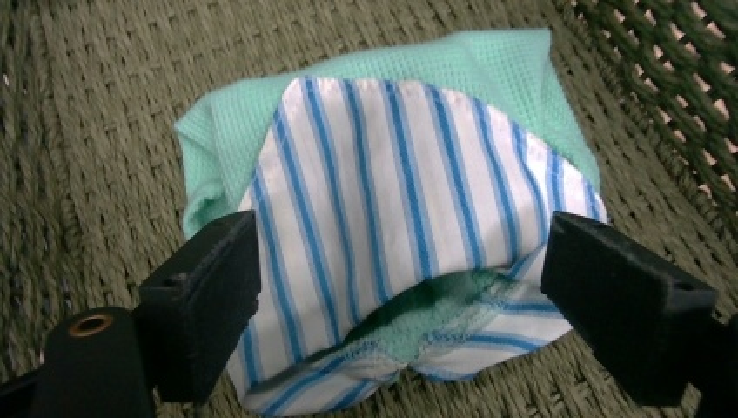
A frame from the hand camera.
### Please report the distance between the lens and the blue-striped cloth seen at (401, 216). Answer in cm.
12.5 cm

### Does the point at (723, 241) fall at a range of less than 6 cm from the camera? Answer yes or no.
no

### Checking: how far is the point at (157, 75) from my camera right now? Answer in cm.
18.6 cm

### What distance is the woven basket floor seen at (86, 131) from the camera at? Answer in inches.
7.0 in

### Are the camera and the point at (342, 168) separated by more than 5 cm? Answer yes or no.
yes

